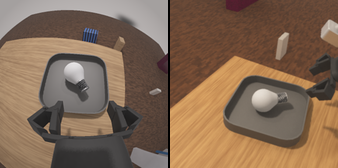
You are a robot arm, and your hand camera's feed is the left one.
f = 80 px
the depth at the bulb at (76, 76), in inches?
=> Estimated at 7.1 inches.
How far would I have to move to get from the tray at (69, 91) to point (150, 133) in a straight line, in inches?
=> Looks like 72.2 inches.
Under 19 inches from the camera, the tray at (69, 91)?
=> yes
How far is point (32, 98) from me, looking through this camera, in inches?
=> The camera is 7.5 inches from point (32, 98).
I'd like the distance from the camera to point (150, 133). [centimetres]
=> 85.9 centimetres or so.
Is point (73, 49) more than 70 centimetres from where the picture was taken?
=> no
